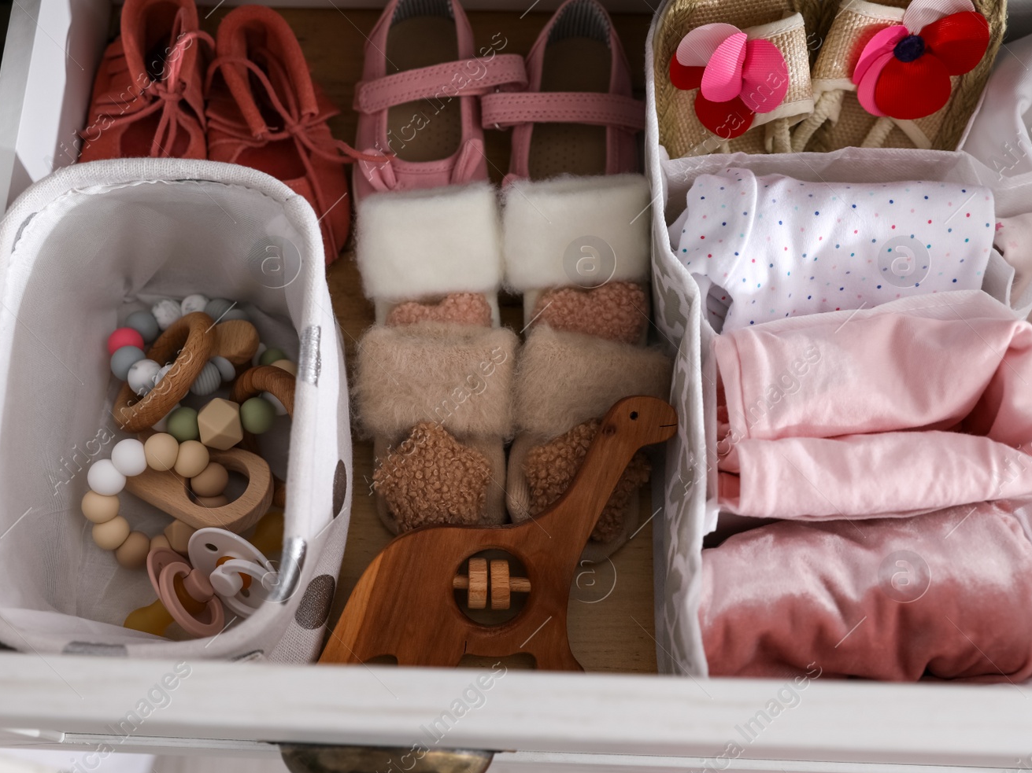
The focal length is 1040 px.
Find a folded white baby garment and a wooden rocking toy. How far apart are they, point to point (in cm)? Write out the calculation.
Folded white baby garment: pixel (828, 244), depth: about 42.9 cm
Wooden rocking toy: pixel (538, 542), depth: about 42.2 cm
Difference across the image: about 17.1 cm
Depth difference = 42.9 - 42.2 = 0.7 cm
Straight-line distance = sqrt(difference across the image^2 + depth difference^2) = sqrt(17.1^2 + 0.7^2) = 17.1 cm
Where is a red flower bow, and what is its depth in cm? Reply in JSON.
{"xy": [728, 77], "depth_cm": 44.0}
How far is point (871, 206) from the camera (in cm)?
42.9
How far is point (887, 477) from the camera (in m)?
0.380
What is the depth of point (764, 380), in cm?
39.3
